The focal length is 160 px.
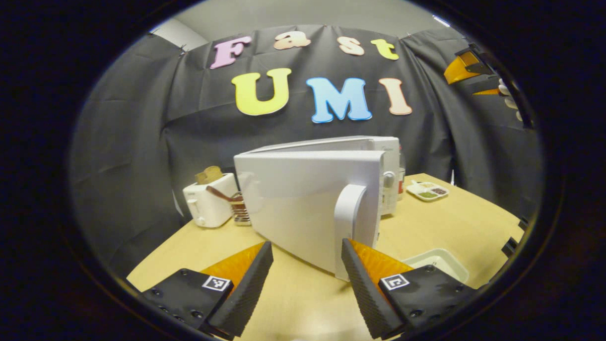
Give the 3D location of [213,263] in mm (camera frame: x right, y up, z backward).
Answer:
(-236, -276, -296)

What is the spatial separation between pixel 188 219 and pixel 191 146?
54.3cm

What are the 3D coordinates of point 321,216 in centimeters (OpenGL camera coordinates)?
(2.5, -7.0, -20.6)

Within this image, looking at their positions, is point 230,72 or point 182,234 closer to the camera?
point 182,234

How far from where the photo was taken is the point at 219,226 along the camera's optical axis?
49.0 centimetres

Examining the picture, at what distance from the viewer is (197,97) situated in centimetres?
73.4

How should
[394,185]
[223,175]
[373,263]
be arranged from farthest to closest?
[223,175] → [394,185] → [373,263]

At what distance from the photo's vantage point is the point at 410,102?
0.806 m

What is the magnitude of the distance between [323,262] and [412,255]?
0.214 metres

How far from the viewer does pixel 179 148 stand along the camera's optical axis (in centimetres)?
74.0

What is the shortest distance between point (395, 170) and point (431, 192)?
0.317 meters

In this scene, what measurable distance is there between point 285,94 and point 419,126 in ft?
2.941

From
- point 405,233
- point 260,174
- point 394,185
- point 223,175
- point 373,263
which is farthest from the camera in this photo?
point 223,175

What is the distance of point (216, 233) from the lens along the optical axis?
1.476 feet

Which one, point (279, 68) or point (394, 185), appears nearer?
point (394, 185)

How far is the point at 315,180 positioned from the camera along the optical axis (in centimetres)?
19.7

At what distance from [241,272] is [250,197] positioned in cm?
29.8

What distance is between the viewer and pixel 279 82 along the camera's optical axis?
2.585 feet

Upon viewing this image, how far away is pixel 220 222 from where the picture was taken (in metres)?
0.496

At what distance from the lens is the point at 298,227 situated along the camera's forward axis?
0.837ft

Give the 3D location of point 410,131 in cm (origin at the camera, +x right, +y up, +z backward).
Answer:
(69.3, 28.6, -82.6)

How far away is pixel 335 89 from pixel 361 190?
0.884 m

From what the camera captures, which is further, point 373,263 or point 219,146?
point 219,146
